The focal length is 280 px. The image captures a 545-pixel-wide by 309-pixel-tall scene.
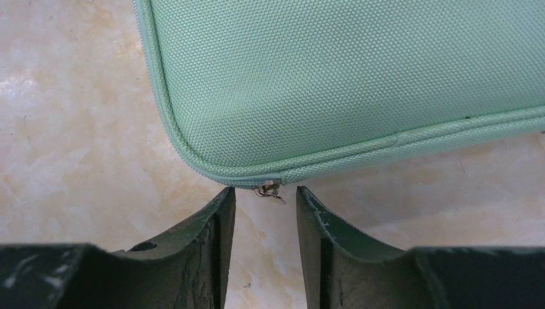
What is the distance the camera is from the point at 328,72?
0.123 m

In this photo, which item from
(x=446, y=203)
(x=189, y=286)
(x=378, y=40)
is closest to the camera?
(x=189, y=286)

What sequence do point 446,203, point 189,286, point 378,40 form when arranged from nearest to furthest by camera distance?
point 189,286, point 378,40, point 446,203

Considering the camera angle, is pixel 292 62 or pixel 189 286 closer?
pixel 189 286

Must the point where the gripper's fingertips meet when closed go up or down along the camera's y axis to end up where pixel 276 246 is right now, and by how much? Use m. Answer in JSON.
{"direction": "down", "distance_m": 0.051}

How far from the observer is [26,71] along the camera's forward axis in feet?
0.766

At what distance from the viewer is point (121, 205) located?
0.746 feet

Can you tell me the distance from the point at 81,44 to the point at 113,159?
10.2cm

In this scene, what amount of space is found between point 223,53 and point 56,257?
0.367ft

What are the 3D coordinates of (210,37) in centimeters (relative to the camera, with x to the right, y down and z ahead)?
(-2.9, -5.5, 12.8)

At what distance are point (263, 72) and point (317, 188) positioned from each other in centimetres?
12.0

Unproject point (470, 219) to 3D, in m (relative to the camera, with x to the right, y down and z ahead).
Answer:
(0.154, 0.049, 0.214)

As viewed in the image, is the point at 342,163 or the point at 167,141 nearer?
the point at 342,163

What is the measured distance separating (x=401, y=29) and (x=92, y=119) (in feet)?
0.771

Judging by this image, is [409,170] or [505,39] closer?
[505,39]

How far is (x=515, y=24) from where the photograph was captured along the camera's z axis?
0.401 ft

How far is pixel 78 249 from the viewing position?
0.113 feet

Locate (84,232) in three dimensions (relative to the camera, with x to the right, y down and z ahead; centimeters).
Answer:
(-15.6, 6.3, 22.8)

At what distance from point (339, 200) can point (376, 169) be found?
0.125 ft

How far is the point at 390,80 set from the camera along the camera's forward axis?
12.2 centimetres

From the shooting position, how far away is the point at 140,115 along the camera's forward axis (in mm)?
228

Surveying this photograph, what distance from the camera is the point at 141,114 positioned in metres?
0.228

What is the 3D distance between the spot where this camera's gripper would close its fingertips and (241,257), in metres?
0.097

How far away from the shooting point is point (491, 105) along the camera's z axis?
129 millimetres

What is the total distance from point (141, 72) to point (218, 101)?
137 millimetres

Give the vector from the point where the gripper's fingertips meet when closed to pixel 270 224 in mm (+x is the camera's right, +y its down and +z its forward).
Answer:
(2, 34, 72)

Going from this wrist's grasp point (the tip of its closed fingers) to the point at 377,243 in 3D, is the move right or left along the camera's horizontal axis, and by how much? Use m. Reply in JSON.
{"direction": "right", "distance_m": 0.035}
